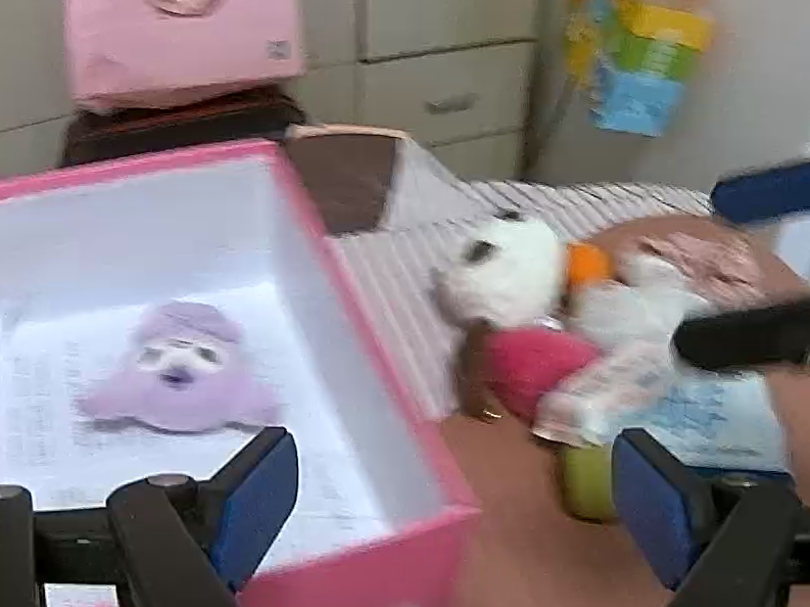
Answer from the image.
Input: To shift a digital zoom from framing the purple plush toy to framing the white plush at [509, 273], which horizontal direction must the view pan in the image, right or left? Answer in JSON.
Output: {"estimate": "right"}
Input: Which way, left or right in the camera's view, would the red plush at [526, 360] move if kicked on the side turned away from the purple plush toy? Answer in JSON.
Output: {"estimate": "left"}
